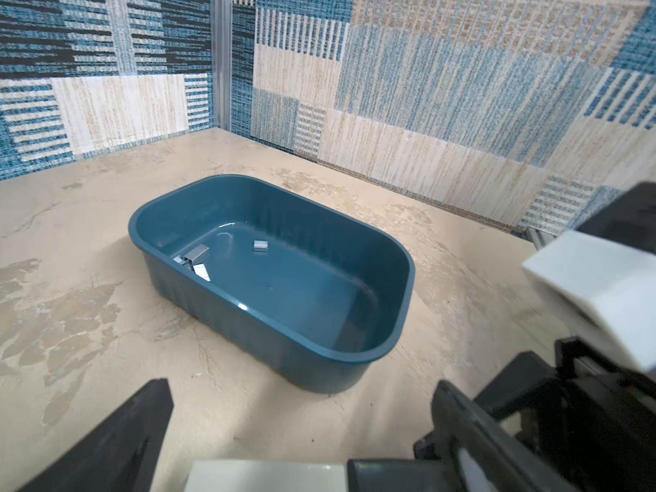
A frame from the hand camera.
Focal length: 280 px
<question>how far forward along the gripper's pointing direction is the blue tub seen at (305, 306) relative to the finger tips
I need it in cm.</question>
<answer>15.9 cm</answer>
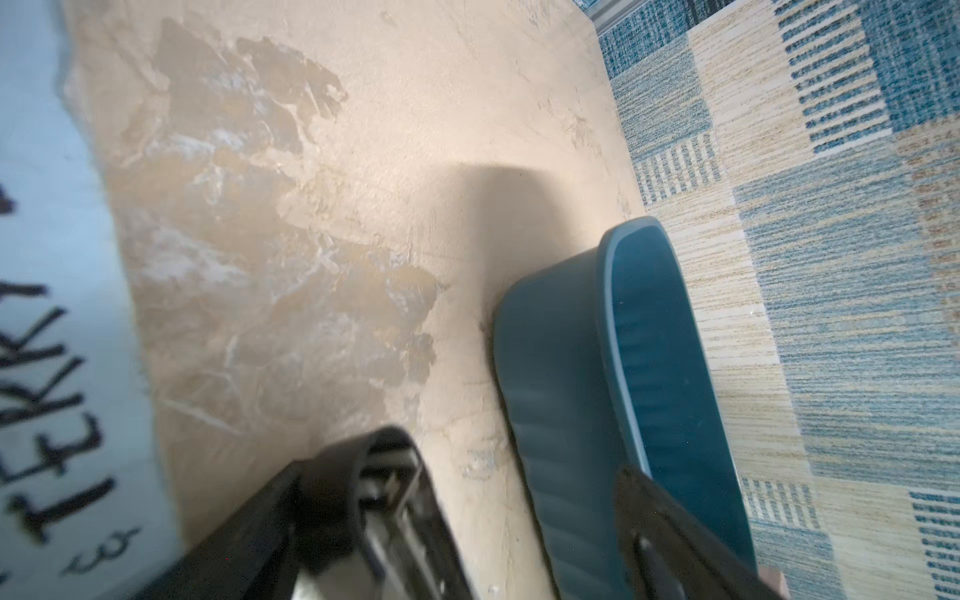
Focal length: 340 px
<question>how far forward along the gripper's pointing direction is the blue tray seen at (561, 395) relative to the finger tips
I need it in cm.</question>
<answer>4.2 cm</answer>
